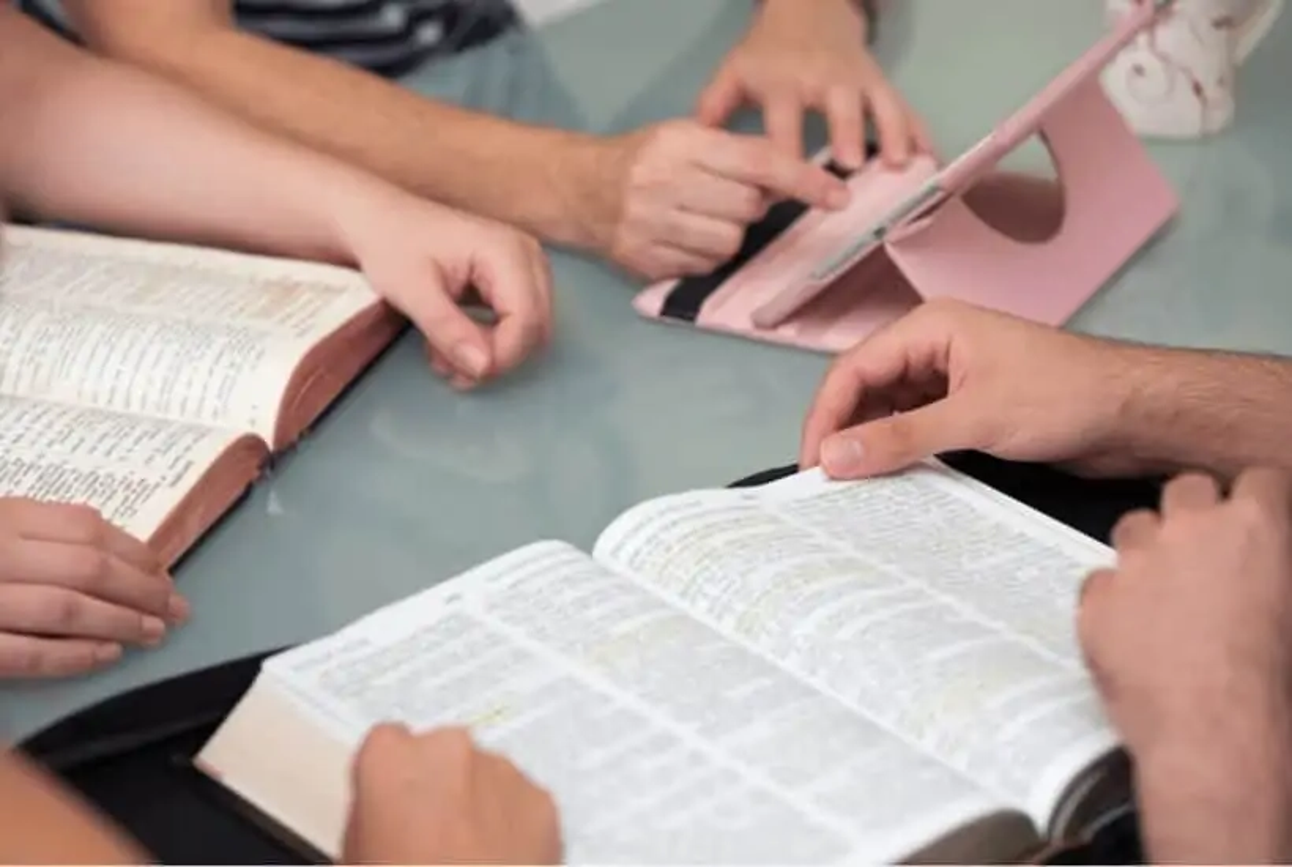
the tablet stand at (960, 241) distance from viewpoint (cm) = 113.7
